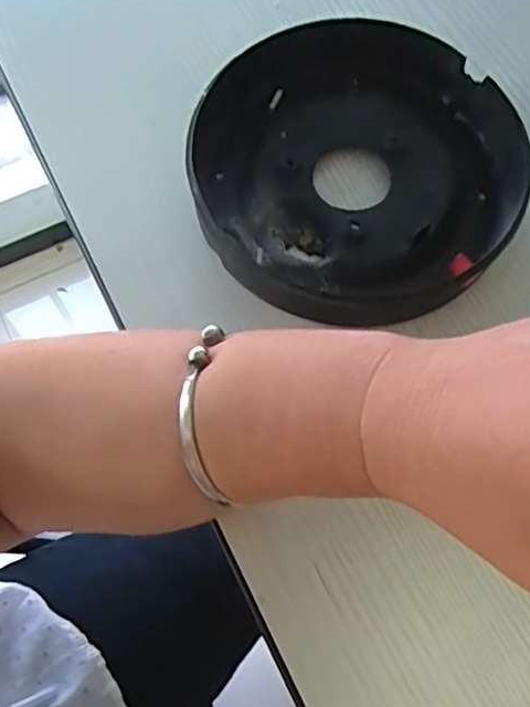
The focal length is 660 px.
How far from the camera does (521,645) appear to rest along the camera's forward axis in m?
0.26

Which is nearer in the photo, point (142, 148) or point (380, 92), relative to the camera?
point (380, 92)

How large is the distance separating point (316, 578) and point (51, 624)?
264 mm

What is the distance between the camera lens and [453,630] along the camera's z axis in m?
0.26

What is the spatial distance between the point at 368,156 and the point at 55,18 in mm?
509

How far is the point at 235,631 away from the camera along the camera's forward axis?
1.727 feet

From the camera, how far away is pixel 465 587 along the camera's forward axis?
0.26 metres

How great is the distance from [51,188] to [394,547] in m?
0.94

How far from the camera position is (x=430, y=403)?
0.17 metres

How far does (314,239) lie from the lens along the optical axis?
1.039 ft

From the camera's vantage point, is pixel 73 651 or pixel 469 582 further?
pixel 73 651

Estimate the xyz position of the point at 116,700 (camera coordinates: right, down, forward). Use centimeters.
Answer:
(-10.3, 24.2, 44.9)

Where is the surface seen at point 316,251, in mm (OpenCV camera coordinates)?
(24, -48, 316)

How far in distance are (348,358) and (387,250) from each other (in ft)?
0.41

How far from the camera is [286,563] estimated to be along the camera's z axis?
0.861ft

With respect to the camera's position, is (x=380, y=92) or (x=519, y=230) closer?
(x=519, y=230)

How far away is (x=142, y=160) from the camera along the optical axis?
110.4 cm

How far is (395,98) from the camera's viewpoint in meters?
0.35

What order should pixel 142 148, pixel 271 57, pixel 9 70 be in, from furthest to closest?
pixel 142 148, pixel 9 70, pixel 271 57

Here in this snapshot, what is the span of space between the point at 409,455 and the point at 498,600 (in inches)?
5.05

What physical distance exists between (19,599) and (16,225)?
0.79m

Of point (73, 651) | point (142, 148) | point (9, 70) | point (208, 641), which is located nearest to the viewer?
point (73, 651)

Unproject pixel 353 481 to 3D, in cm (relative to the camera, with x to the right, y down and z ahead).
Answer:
(2.5, 3.7, 18.9)
